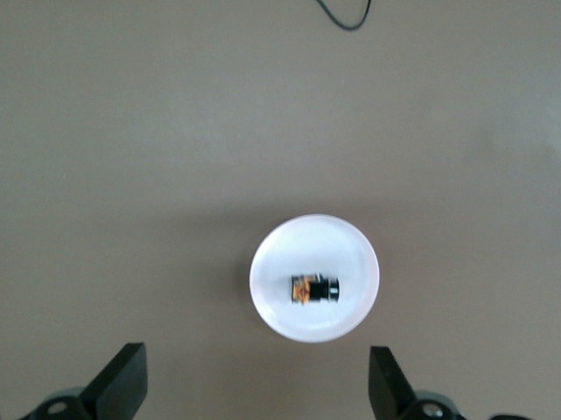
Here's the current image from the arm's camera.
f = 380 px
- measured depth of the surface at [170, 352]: 21.7 inches.
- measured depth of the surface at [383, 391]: 4.9 inches.
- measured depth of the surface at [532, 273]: 22.7 inches.
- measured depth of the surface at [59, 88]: 19.8 inches.
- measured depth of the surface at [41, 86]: 19.7 inches.
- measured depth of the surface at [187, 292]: 21.4 inches.
